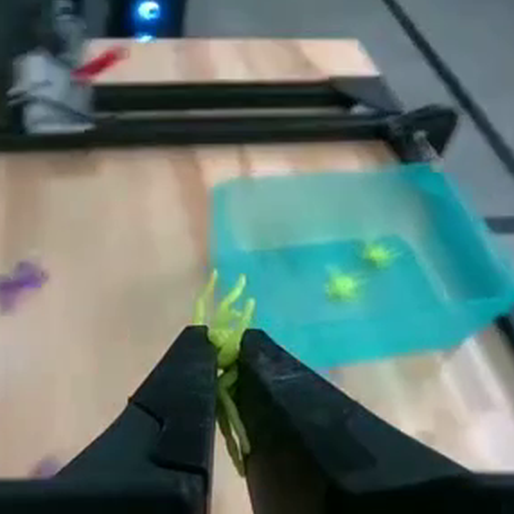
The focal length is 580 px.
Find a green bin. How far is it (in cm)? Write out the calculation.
Pixel: (362, 275)
Endpoints: (356, 173), (373, 360)
Size in pixels = sqrt((373 - 356)**2 + (360 - 173)**2) = 188 px
Actual size ~ 13.9 cm
Depth = focal length * actual size / size in pixels = 580 * 13.9 / 188 = 42.9 cm
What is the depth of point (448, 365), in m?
0.397
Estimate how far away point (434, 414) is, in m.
0.372
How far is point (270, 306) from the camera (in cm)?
41.5
